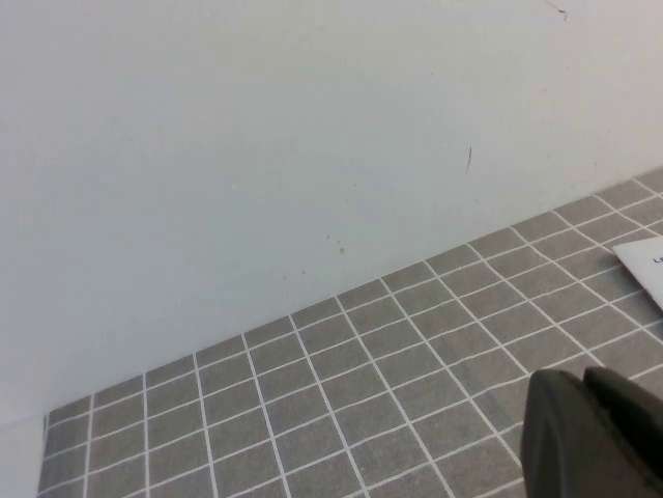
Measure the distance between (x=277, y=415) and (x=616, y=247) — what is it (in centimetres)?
34.8

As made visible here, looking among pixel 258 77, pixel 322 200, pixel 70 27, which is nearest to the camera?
pixel 70 27

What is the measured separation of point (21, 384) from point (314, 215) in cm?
31.7

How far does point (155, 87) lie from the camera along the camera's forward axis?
0.494 m

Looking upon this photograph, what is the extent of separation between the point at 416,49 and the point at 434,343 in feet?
0.842

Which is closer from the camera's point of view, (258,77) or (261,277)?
(258,77)

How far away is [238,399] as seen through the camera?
0.556 metres

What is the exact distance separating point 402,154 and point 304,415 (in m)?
0.256

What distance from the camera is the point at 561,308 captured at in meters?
0.552

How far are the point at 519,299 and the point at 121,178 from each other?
14.44 inches

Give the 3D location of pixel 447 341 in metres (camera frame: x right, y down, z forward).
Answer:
(0.106, 0.075, 0.553)

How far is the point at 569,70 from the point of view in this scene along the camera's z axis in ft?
1.949

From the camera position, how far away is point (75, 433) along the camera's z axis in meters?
0.574

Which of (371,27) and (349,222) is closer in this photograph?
(371,27)

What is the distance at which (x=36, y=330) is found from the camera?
56.7 cm

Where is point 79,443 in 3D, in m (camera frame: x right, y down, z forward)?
(-0.220, 0.166, 0.561)

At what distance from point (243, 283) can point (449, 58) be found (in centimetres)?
28.1

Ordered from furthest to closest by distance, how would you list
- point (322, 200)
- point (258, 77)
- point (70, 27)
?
point (322, 200), point (258, 77), point (70, 27)

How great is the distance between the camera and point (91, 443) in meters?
0.557

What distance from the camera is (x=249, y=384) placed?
57.0cm

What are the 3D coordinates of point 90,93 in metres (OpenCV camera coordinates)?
(-0.181, -0.125, 0.482)

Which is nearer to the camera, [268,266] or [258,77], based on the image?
[258,77]

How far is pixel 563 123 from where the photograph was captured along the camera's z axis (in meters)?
0.624
